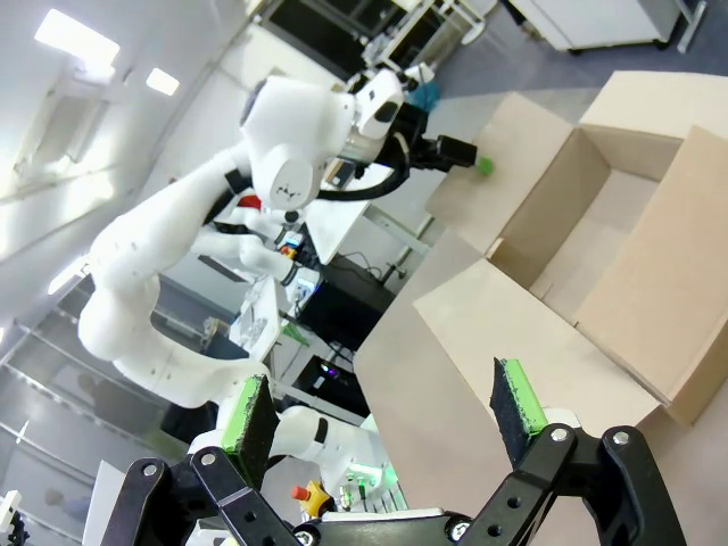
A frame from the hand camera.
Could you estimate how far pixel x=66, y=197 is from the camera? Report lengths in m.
2.64 meters

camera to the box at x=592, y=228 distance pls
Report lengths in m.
0.55 meters

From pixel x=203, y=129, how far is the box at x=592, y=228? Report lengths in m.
5.17 meters

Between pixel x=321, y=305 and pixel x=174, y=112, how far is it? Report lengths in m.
3.81 meters

